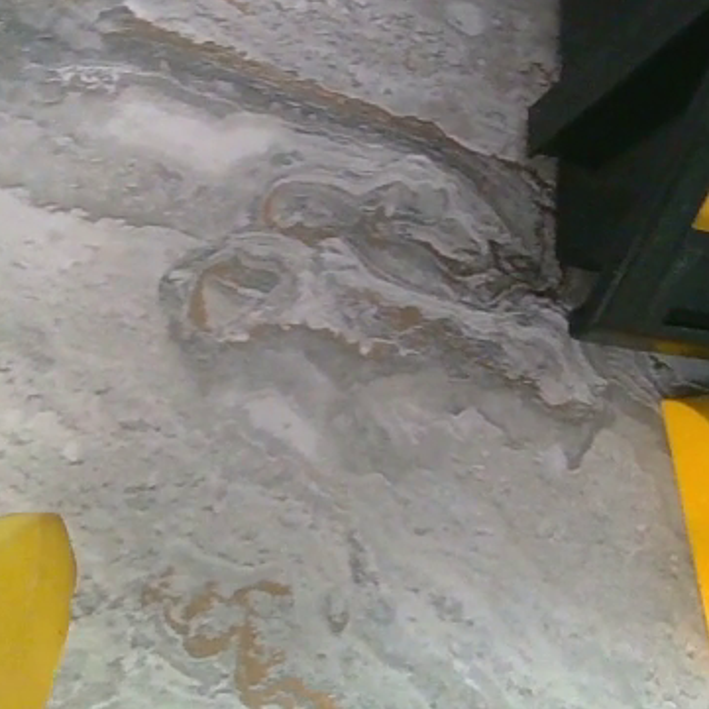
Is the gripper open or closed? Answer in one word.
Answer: Open
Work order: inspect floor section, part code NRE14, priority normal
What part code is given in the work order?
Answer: The part code is NRE14.
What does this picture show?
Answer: It shows a grey, stone-patterned surface with brown swirling veins, with yellow gripper fingers at the edges and a dark object at the upper right.
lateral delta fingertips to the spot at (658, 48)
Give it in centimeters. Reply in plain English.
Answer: The left-right offset of the spot at (658, 48) with respect to the end effector is 4.8 centimeters to the right.
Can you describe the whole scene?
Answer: A mottled grey surface with wavy, marble-like markings and patches of brown fills most of the view. Yellow gripper fingers reach in from the left and right edges. A black, angular object with some yellow on it sits at the upper right.
